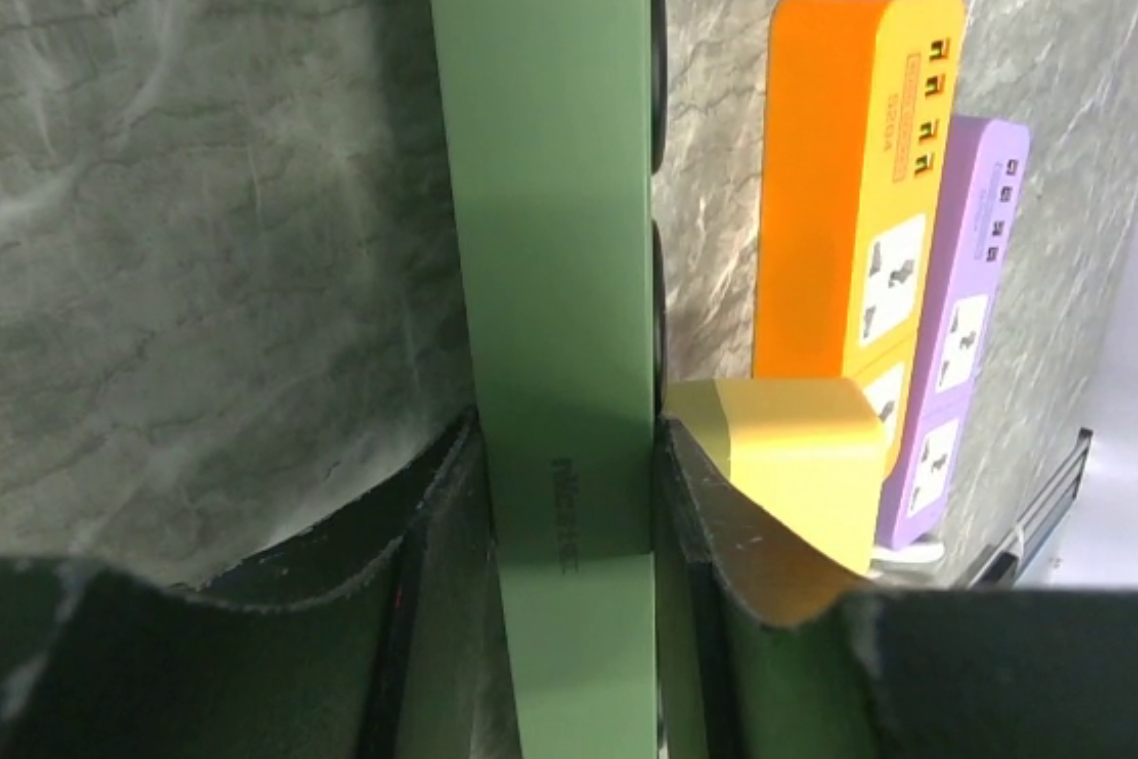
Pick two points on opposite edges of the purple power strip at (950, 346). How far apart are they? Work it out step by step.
Physical size ≈ 15.9 cm
Edge pixels: (914, 541), (993, 119)
Size in the image = √((993 - 914)² + (541 - 119)²) = 429 px
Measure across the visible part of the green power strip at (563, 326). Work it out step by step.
Physical size ≈ 2.7 cm
Edge pixels: (471, 334), (654, 319)
Size in the image = √((654 - 471)² + (334 - 319)²) = 184 px
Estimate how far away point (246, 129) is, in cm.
12.2
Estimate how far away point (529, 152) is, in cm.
10.9
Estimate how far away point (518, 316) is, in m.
0.12
